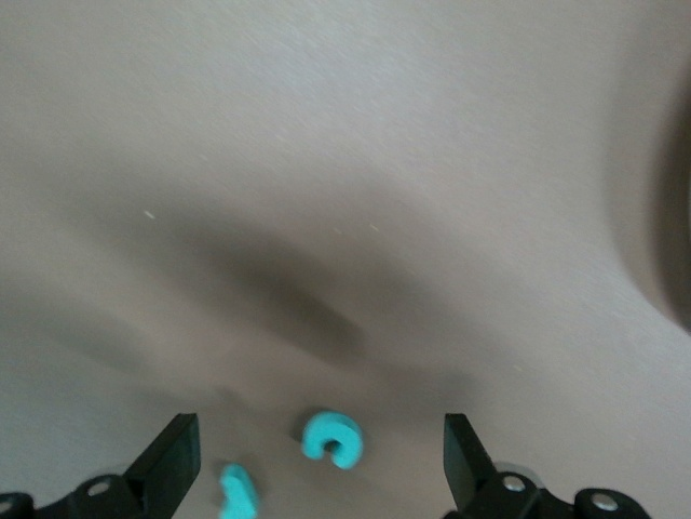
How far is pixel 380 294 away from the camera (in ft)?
0.573

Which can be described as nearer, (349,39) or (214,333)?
(349,39)

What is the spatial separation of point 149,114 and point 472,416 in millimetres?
185

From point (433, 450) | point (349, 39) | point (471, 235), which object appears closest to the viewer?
point (349, 39)

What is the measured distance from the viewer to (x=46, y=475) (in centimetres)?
18.9

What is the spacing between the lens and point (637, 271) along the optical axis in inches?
6.96

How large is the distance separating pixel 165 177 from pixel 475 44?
12.5 cm

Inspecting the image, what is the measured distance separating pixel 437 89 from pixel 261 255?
93 millimetres

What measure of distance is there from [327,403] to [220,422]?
0.049m

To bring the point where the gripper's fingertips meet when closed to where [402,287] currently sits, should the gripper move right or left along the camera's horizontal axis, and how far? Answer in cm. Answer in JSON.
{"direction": "right", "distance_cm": 3.2}

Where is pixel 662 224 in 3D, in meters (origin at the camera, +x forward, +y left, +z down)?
(0.172, -0.130, -0.016)

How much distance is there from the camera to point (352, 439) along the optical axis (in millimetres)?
184

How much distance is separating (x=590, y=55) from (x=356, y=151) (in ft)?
0.306

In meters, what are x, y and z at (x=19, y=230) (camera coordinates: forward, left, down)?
(0.161, 0.128, -0.013)

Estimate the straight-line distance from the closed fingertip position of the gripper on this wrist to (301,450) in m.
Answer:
0.038

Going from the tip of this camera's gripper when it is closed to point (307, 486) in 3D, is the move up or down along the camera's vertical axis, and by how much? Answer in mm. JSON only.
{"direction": "down", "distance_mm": 43}

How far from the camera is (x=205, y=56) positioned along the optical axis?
148 mm

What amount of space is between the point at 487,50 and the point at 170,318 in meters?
0.162

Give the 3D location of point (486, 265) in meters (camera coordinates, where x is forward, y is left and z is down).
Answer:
(0.173, -0.057, 0.001)

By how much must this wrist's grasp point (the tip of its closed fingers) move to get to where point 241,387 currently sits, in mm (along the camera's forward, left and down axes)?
(18, 37, -8)

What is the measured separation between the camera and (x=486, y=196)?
16.6cm

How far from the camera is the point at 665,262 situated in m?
0.176

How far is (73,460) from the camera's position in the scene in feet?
0.616

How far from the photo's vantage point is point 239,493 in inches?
7.51

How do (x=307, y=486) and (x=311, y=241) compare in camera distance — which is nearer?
(x=311, y=241)

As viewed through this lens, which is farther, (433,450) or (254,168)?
(433,450)

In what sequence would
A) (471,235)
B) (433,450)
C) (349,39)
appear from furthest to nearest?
(433,450) > (471,235) > (349,39)
